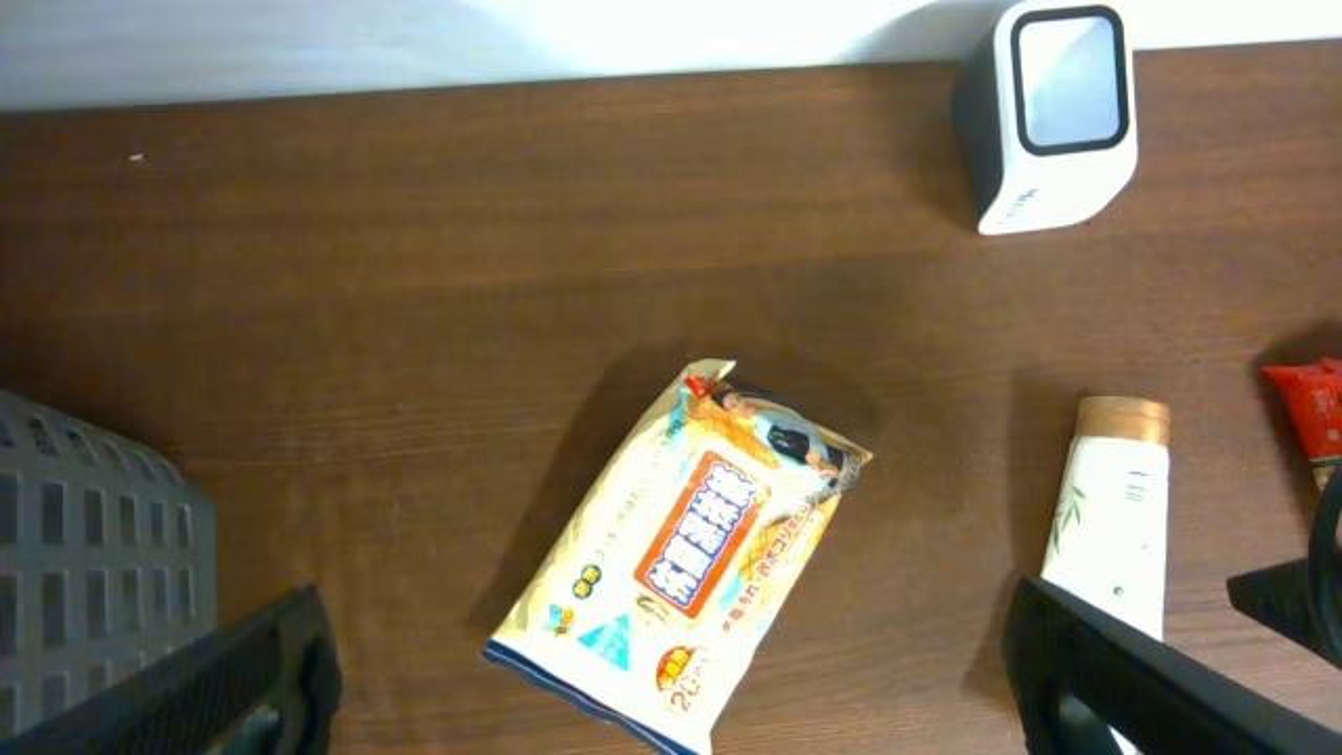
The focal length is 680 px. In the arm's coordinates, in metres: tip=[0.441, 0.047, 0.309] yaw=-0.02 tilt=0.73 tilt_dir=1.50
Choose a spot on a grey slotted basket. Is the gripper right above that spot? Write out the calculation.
Grey slotted basket: pixel (105, 514)
Where the gripper would land: (647, 580)
Gap right in the picture ~ -0.245 m
Gap up in the picture ~ 0.026 m
Picture right, in the arm's axes = (cos(yaw), sin(yaw)) = (cos(-0.02), sin(-0.02)) = (1.000, -0.020)
Picture up, in the arm's axes = (-sin(yaw), cos(yaw)) = (0.020, 1.000)
Move = gap right * picture right + gap up * picture up = -0.245 * (1.000, -0.020) + 0.026 * (0.020, 1.000) = (-0.244, 0.031) m
New position = tip + move = (0.441, 0.047) + (-0.244, 0.031) = (0.197, 0.078) m
Length of the move = sqrt((-0.244)**2 + 0.031**2) = 0.246 m
Lined up (within 0.02 m)? 0.246 >= 0.02, so no
